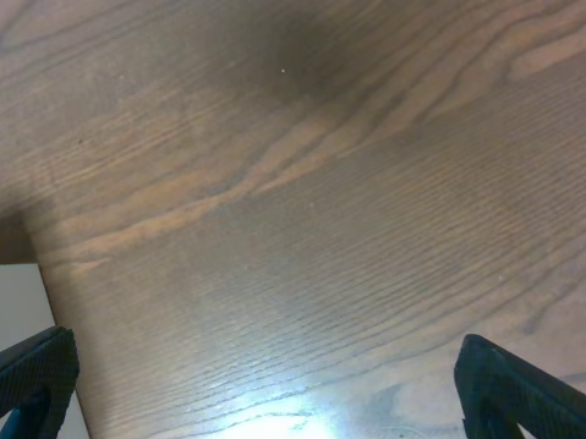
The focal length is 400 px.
Compute the depth of the surface at x=543, y=416 in camera coordinates. Give it in centimeters. Return JSON.
Answer:
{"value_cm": 7}
How much distance separates the camera from the surface at x=411, y=93? Give it in centimeters. Return JSON.
Answer:
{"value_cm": 33}
How far away does the surface at x=396, y=160 sit from the point where this was shot? Give it in centimeters. Return JSON.
Answer:
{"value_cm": 33}
Need depth of the surface at x=319, y=67 from the camera. Give it in centimeters. Return JSON.
Answer:
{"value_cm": 34}
The surface at x=525, y=206 from the surface at x=411, y=93, distance? Give it in centimeters. Return JSON.
Answer:
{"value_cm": 12}
